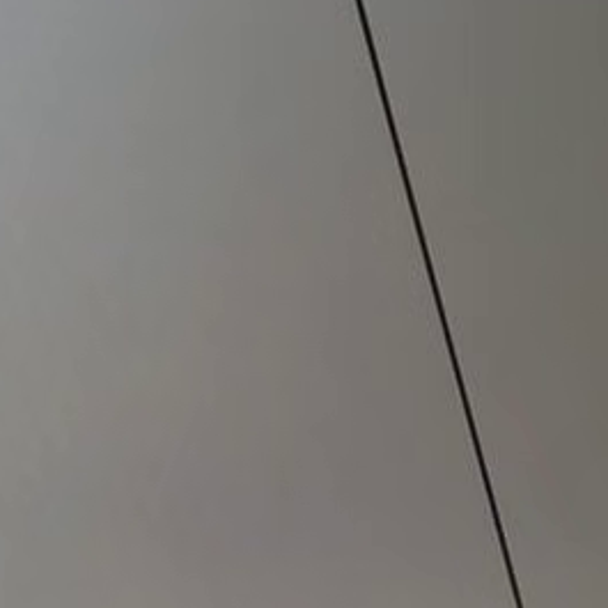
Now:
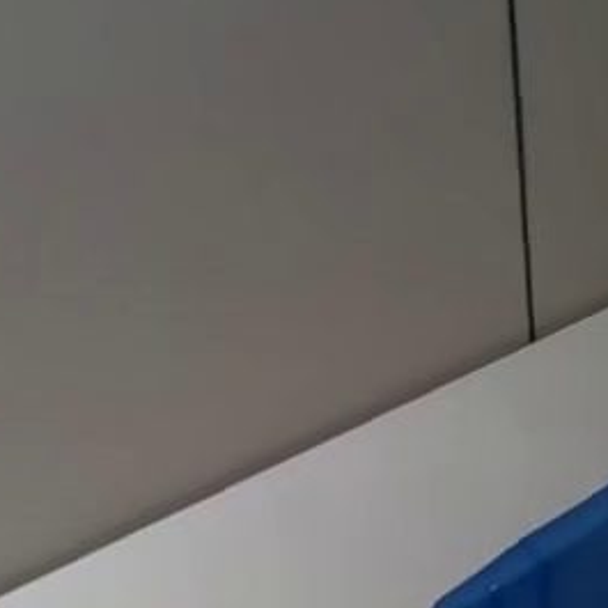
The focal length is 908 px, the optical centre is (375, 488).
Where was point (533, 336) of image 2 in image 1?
out of view
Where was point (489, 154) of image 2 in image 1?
[469, 530]
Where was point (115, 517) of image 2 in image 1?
out of view
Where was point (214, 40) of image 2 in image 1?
[202, 476]
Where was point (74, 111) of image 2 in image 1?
[82, 549]
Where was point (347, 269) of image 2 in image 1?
out of view
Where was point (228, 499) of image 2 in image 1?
out of view
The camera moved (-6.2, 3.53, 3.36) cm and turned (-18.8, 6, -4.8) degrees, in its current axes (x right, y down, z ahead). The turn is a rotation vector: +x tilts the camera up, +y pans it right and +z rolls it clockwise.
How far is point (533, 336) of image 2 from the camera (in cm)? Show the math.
Match in image 1: out of view, so can't triangulate
Estimated depth ~ 61.7 cm
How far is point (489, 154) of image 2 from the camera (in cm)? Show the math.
Match in image 1: (469, 530)
Lens distortion: small
With the camera's turn undone = (469, 530) rotated by (18.8, -6, 4.8) degrees = (384, 230)
Parallax in x = 384 - 489 = -105 px
Pixels from centre = 384 - 375 = 9 px
Depth = (focal length * move right - pixels from centre * move ahead) / parallax = (908 * (-6.2) - 9 * 3.36) / (-105) = (-5629.6 - 30.24) / (-105) = -5659.84 / (-105) = 53.9 cm
